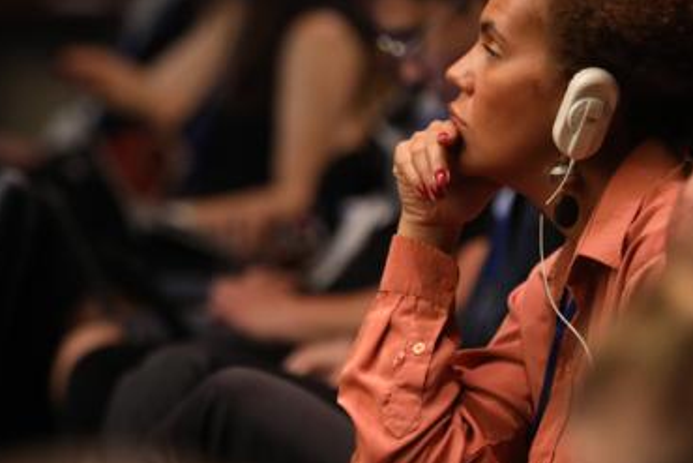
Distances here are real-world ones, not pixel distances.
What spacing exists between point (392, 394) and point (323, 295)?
325 centimetres

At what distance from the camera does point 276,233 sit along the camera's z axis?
8460mm

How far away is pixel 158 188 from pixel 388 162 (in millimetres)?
3463

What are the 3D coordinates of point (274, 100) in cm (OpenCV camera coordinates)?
(-16, -30, 886)

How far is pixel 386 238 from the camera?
6.30 meters

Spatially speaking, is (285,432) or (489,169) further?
(285,432)

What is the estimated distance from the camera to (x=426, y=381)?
3503 millimetres

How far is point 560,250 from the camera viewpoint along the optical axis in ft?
11.7

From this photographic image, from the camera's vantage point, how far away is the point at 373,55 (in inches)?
333

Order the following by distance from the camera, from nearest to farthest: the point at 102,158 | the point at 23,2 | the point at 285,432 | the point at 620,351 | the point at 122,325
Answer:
the point at 620,351
the point at 285,432
the point at 122,325
the point at 102,158
the point at 23,2

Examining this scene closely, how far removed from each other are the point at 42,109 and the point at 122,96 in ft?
15.1

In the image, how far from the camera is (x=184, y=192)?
931cm

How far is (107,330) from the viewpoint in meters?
7.17

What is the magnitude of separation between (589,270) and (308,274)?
4.17 m

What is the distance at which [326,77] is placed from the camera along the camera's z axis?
8443 millimetres

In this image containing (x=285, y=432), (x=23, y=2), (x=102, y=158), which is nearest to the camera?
(x=285, y=432)

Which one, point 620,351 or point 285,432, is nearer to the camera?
point 620,351

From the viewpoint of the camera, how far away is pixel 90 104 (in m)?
12.0

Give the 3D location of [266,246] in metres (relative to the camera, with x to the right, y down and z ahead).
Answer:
(-0.17, 0.03, 8.37)

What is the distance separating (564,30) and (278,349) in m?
3.31

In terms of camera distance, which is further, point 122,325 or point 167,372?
point 122,325

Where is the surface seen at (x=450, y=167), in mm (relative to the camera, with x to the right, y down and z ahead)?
(96, -59, 3628)

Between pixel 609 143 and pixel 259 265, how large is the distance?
4808 millimetres
